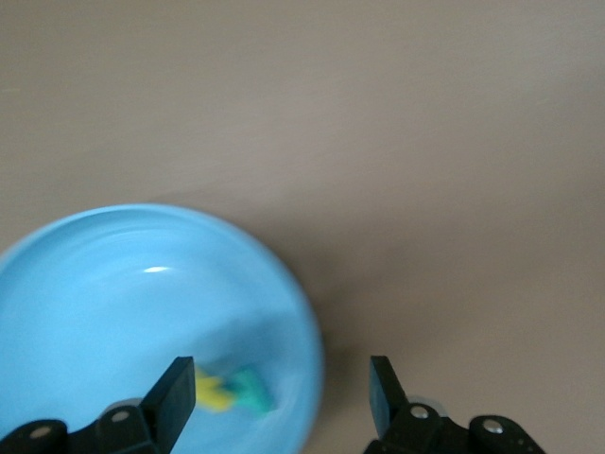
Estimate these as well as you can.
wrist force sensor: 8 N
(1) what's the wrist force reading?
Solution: 8 N
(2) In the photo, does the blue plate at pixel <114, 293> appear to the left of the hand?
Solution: Yes
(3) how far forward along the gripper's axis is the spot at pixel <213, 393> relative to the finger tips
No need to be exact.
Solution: 2 inches
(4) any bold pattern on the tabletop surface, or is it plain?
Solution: plain, no bold pattern
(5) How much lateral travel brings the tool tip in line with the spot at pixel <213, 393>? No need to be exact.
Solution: Left 2 inches
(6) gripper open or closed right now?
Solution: It's open, with a wide gap between the two fingers.
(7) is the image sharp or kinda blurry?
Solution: blurry, soft focus
